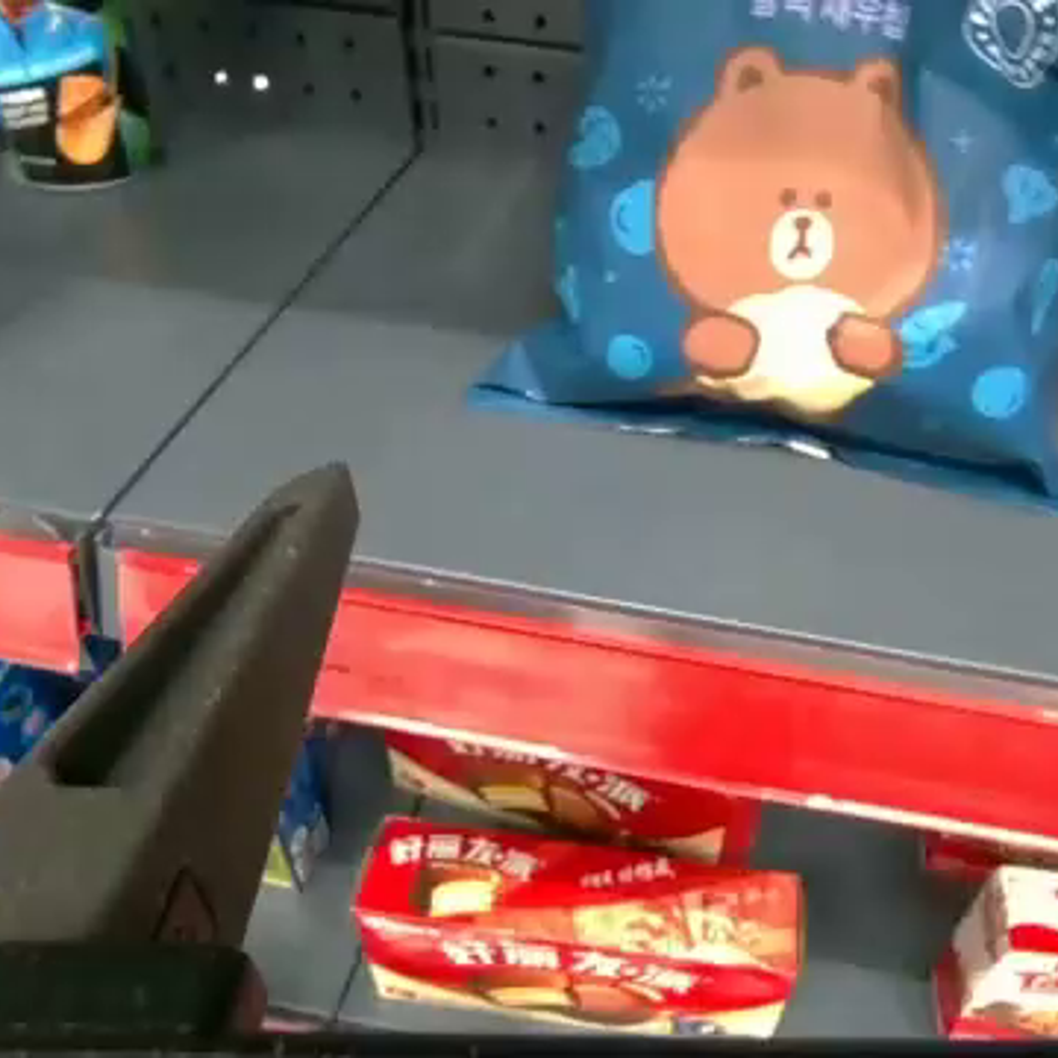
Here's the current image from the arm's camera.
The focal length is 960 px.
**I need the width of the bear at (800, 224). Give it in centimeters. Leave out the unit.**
8.5

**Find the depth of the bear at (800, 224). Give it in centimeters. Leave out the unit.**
27.7

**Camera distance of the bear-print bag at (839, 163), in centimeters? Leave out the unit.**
27.1

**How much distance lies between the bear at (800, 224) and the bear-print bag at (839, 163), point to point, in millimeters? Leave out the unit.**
20

